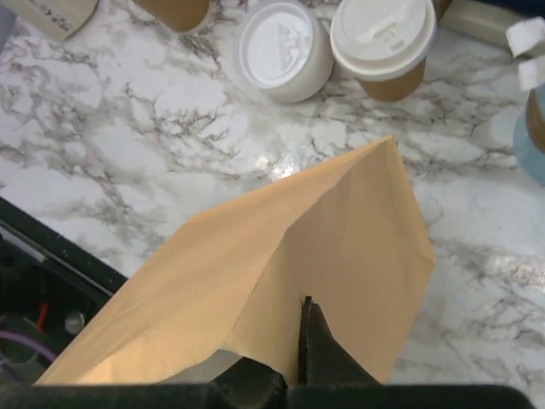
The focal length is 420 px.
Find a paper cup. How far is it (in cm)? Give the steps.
Location: (380, 37)
Edges: (333, 50), (427, 50)
Size in the image = 427 − 333 = 94 px
Real size ≈ 7.9 cm
Distance from the camera = focal length × real size / size in the image = 420 × 7.9 / 94 = 35.3 cm
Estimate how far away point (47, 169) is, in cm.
56.9
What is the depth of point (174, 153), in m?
0.51
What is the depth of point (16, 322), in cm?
55.3
